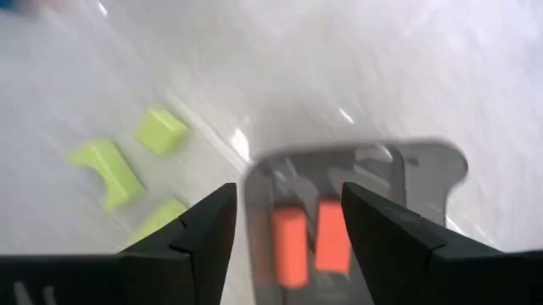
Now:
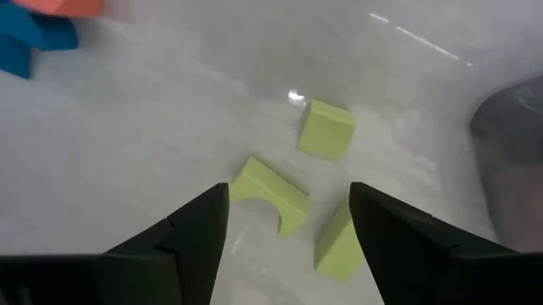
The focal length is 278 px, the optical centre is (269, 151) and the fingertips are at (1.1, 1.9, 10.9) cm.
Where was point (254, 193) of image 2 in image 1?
[90, 161]
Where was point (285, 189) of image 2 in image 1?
[119, 170]
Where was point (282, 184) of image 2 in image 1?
[120, 164]
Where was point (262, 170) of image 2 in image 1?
[107, 148]
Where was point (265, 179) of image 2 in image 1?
[106, 155]
